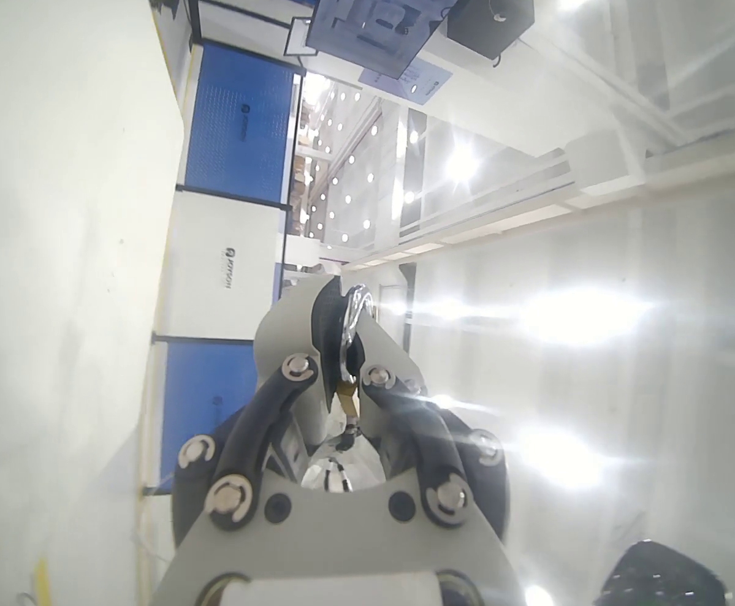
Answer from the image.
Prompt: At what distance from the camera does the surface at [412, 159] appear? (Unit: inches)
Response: 194.4 inches

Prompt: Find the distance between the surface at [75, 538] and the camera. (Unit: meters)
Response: 1.388 meters

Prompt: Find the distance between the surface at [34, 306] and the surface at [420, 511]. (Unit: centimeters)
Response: 29.9 centimeters

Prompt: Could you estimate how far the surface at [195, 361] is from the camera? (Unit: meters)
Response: 2.637 meters

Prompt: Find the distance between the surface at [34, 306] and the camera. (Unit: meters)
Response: 0.194 meters

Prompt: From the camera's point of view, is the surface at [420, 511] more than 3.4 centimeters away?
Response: yes

